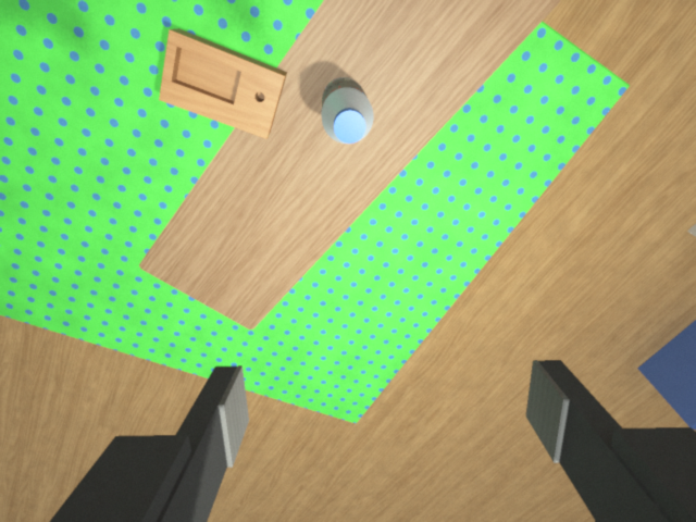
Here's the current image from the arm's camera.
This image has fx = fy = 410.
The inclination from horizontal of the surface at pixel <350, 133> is 0 degrees.
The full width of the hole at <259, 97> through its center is 0.01 m.
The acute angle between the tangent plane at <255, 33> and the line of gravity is 90 degrees.
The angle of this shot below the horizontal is 59 degrees.
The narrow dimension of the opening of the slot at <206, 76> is 0.04 m.
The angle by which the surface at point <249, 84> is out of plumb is 90 degrees.
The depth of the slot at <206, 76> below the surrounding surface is 0.02 m.
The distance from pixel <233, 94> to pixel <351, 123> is 0.18 m.
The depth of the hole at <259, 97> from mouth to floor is 0.02 m.
